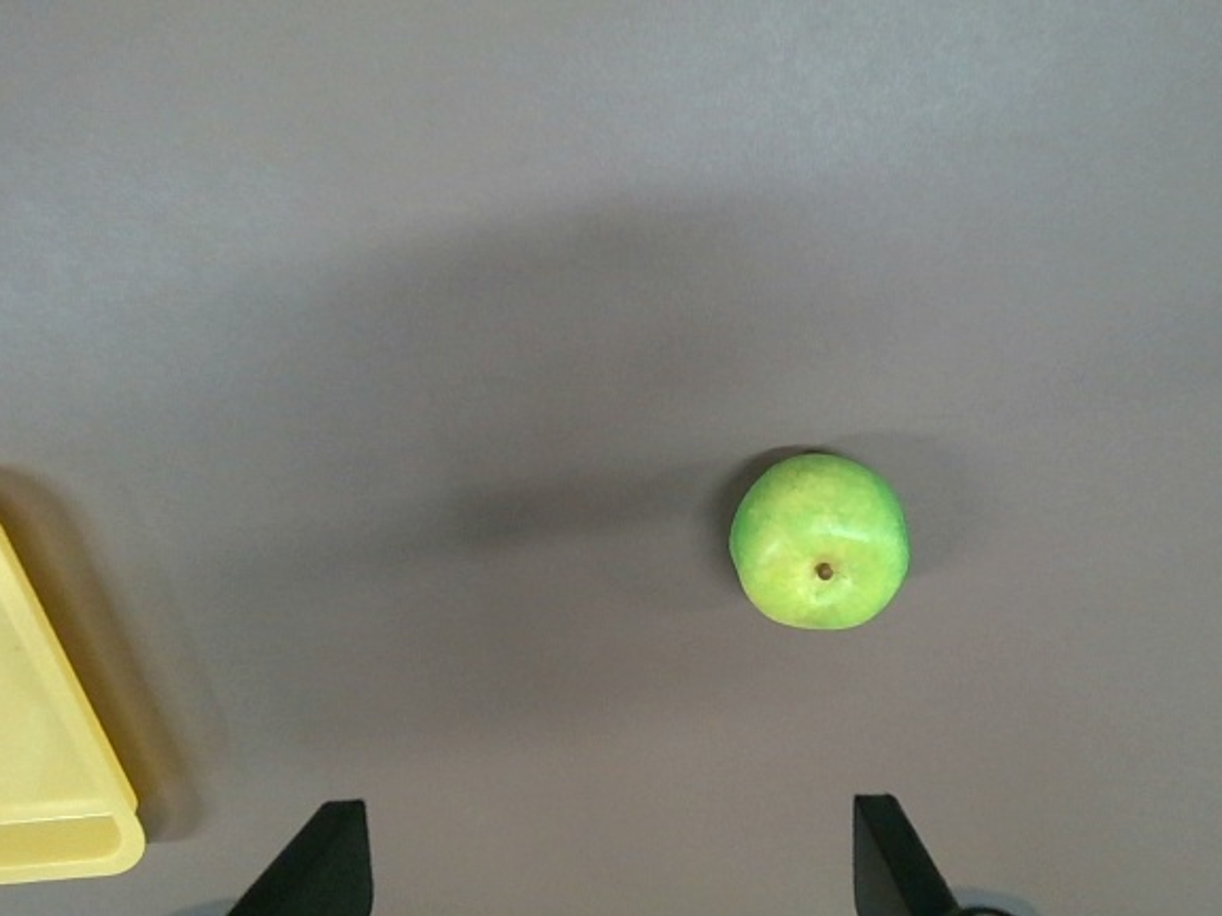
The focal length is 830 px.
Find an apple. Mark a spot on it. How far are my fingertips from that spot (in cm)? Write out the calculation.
Where the fingertips would meet: at (611, 812), depth: about 16.4 cm
Apple: at (819, 547), depth: about 36.1 cm
Ahead = object depth - fingertip depth = 36.1 - 16.4 = 19.7 cm
Right of the fingertips: about 7.8 cm
Down from the fingertips: about -4.5 cm
Distance = sqrt(ahead^2 + right^2 + down^2) = sqrt(19.7^2 + 7.8^2 + (-4.5)^2) = 21.7 cm
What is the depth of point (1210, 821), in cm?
49.2
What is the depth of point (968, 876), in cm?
52.0
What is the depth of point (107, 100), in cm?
36.4
